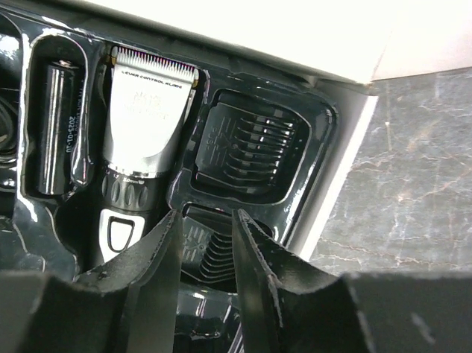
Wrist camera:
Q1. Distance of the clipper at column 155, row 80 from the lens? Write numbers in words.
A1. sixteen centimetres

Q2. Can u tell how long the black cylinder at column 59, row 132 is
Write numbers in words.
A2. seven centimetres

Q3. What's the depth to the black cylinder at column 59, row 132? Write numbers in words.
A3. fifteen centimetres

